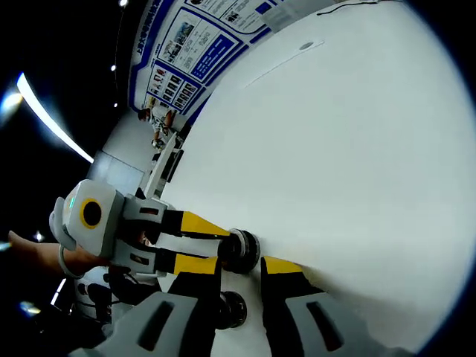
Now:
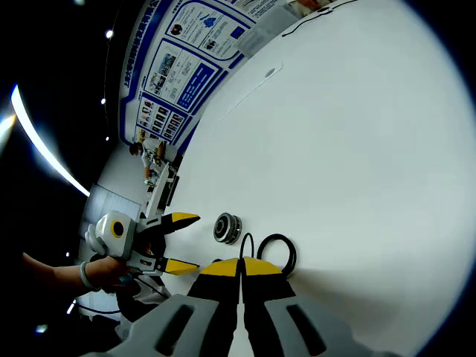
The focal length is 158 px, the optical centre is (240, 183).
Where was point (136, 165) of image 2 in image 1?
[145, 131]
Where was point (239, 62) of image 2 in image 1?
[262, 37]
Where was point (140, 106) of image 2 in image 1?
[152, 74]
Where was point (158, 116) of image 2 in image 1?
[170, 84]
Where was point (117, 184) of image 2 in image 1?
[123, 151]
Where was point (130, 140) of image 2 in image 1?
[139, 107]
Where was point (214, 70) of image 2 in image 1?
[234, 43]
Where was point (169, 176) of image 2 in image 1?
[176, 146]
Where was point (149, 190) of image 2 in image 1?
[154, 159]
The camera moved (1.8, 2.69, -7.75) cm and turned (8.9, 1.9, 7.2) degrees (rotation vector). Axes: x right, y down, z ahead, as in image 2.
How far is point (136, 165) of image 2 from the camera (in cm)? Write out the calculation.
Match in image 1: (145, 131)
Lens distortion: too large to triangulate
Depth by eye ≈ 382.2 cm
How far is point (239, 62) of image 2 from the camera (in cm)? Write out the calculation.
Match in image 1: (262, 37)
Lens distortion: too large to triangulate
Depth by eye ≈ 168.1 cm
